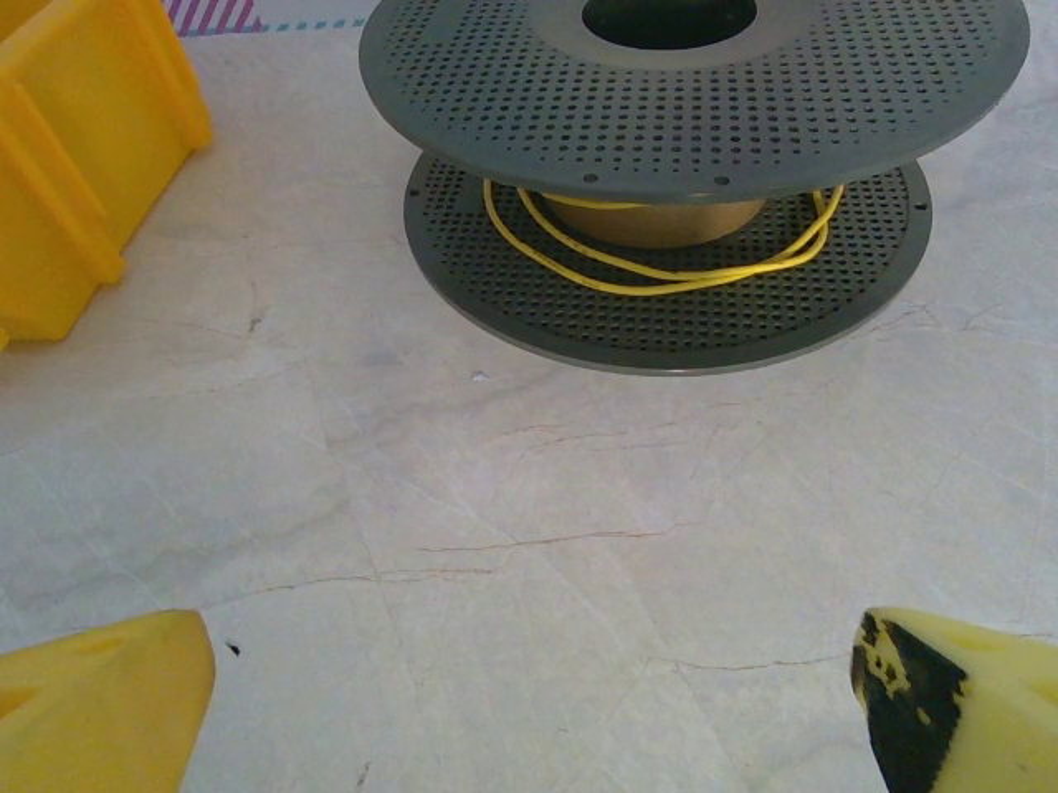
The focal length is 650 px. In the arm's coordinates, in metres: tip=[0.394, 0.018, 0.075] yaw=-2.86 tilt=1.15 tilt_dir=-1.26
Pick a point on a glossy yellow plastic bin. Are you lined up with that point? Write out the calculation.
Glossy yellow plastic bin: at (104, 114)
Going straight down, the gripper lands at: (550, 741)
Gap right in the image: about -0.158 m
Gap up in the image: about 0.203 m
Image right, in the arm's axes = (cos(yaw), sin(yaw)) = (cos(-2.86), sin(-2.86)) = (-0.961, -0.278)
Image up, in the arm's axes = (-sin(yaw), cos(yaw)) = (0.278, -0.961)
Move = gap right * image right + gap up * image up = -0.158 * (-0.961, -0.278) + 0.203 * (0.278, -0.961) = (0.208, -0.151) m
New position = tip + move = (0.394, 0.018) + (0.208, -0.151) = (0.602, -0.133) m
Distance to move = sqrt(0.208^2 + (-0.151)^2) = 0.257 m
Lined up (within 0.02 m)? 0.257 >= 0.02, so no
